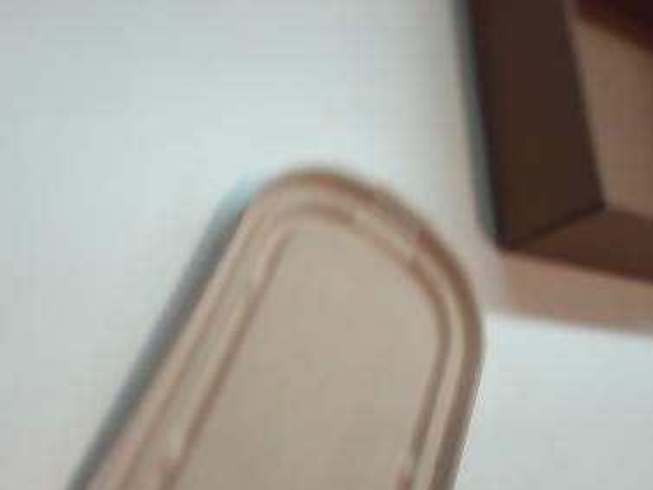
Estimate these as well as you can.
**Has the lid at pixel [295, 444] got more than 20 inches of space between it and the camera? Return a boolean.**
false

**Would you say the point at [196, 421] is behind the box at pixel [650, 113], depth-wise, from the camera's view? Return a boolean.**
false

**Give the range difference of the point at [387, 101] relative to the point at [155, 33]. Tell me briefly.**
Roughly 2.2 inches.

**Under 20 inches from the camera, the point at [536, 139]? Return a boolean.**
true

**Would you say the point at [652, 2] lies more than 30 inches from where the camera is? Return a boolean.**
false

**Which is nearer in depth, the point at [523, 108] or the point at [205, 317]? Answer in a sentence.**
The point at [205, 317] is in front.

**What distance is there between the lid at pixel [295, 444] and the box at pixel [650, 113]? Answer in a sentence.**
It's about 13.4 inches.

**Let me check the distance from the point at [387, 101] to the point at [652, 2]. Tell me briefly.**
About 9.0 inches, straight-line.

